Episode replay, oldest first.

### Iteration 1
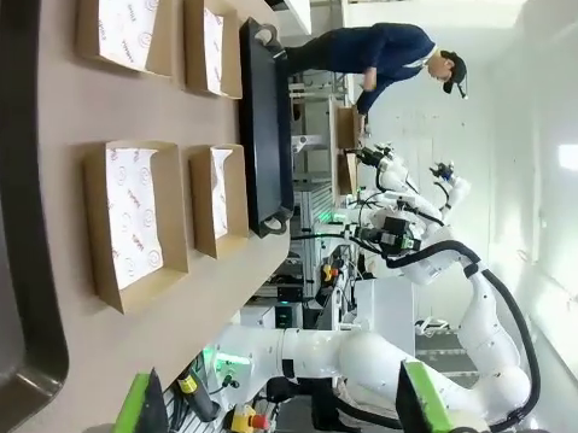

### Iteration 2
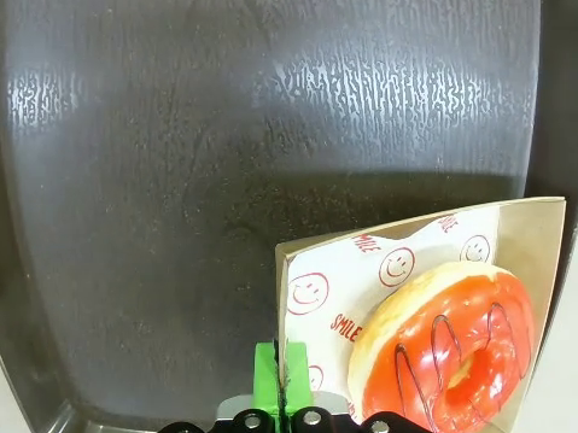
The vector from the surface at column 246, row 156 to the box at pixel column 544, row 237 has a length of 0.14 m.
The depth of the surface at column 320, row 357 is 0.16 m.
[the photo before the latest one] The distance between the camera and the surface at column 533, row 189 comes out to 3.42 m.
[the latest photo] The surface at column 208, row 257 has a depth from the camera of 0.20 m.
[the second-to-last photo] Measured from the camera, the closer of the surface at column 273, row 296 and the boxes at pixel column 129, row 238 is the boxes at pixel column 129, row 238.
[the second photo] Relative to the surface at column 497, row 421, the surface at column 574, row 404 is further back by 0.06 m.
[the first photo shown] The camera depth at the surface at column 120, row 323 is 0.39 m.
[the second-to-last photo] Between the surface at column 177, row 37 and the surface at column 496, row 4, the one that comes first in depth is the surface at column 177, row 37.
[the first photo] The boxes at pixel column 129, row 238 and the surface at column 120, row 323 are 0.08 m apart.
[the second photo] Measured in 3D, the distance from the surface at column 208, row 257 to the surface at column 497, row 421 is 0.18 m.
